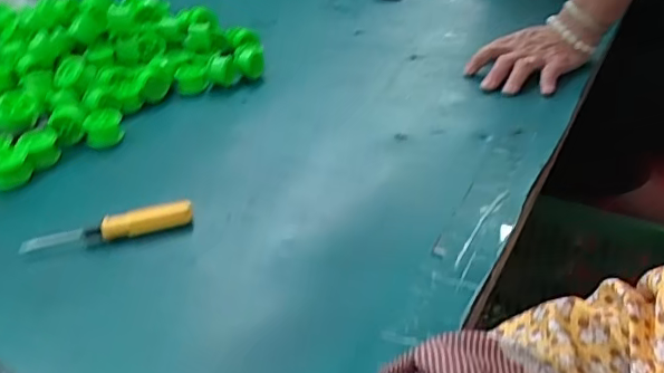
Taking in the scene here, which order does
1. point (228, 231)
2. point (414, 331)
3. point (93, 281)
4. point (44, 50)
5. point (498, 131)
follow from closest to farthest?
point (414, 331), point (93, 281), point (228, 231), point (498, 131), point (44, 50)

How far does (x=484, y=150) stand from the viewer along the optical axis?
1.918ft

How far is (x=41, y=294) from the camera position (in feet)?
1.412

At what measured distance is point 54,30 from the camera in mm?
716

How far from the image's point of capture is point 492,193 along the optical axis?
0.521 m

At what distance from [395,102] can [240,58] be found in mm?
205

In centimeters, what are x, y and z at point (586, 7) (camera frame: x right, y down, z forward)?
(29.2, -20.6, 71.7)

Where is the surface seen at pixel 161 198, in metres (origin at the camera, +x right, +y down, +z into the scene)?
(-0.155, 0.011, 0.565)

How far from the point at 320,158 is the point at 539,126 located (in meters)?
0.220

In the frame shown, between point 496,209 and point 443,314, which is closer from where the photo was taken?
point 443,314

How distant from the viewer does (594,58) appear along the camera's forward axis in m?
0.742

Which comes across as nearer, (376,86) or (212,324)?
(212,324)

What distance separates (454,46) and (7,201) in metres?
0.589

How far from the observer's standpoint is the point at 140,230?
0.483 meters

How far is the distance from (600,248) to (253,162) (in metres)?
0.736

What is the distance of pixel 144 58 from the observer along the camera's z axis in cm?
76.4

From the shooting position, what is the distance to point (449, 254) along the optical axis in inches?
17.84

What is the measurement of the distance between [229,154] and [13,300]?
0.222 meters

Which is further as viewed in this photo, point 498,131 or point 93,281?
point 498,131

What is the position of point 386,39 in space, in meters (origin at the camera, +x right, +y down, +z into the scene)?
(0.078, -0.208, 0.883)

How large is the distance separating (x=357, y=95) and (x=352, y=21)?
0.295 meters

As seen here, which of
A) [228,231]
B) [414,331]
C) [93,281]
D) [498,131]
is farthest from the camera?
[498,131]

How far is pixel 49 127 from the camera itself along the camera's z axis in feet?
1.924
